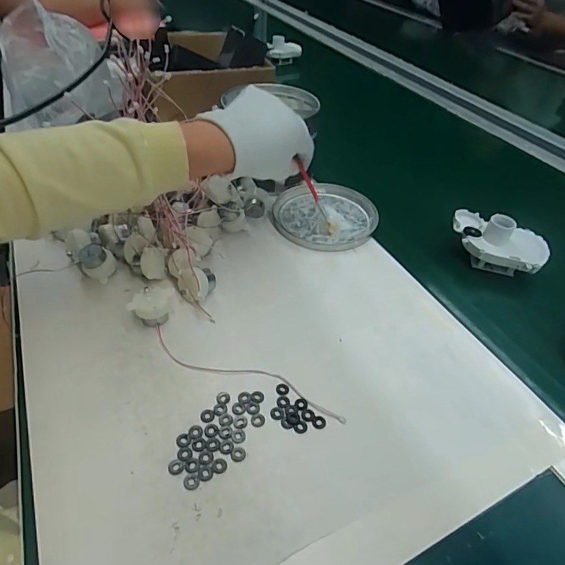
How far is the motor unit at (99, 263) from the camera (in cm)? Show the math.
Edge pixels: (78, 252), (114, 273)
Physical size ≈ 4.2 cm
Apparent size = √((114 - 78)² + (273 - 252)²) = 42 px
Focal length ≈ 420 px
Distance = focal length × physical size / apparent size = 420 × 4.2 / 42 = 42.0 cm
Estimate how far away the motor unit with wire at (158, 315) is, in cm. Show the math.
Edge pixels: (146, 285), (343, 424)
Physical size ≈ 20.1 cm
Apparent size = √((343 - 146)² + (424 - 285)²) = 241 px
Distance = focal length × physical size / apparent size = 420 × 20.1 / 241 = 35.0 cm
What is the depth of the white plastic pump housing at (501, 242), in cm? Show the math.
Edge pixels: (452, 228), (550, 251)
Physical size ≈ 11.6 cm
Apparent size = √((550 - 452)² + (251 - 228)²) = 101 px
Distance = focal length × physical size / apparent size = 420 × 11.6 / 101 = 48.2 cm
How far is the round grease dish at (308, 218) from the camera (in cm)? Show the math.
Edge pixels: (271, 216), (379, 216)
Physical size ≈ 13.8 cm
Apparent size = 379 - 271 = 108 px
Distance = focal length × physical size / apparent size = 420 × 13.8 / 108 = 53.7 cm
